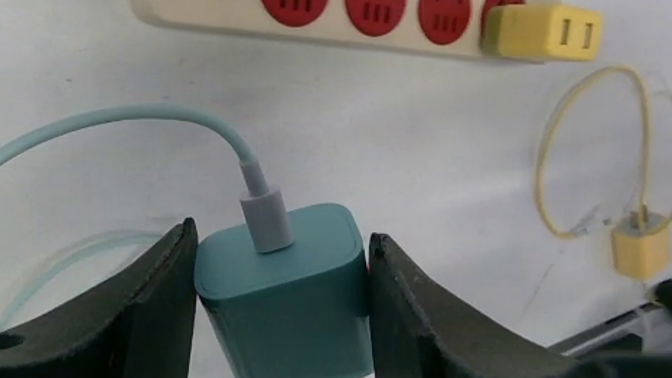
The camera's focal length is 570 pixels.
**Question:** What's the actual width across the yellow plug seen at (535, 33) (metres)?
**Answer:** 0.03 metres

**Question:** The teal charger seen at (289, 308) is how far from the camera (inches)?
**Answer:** 5 inches

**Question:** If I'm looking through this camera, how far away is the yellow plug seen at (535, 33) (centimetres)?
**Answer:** 28 centimetres

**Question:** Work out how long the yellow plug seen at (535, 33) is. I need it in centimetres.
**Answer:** 6 centimetres

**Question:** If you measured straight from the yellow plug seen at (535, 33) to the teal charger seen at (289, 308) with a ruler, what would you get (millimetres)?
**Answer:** 213 millimetres

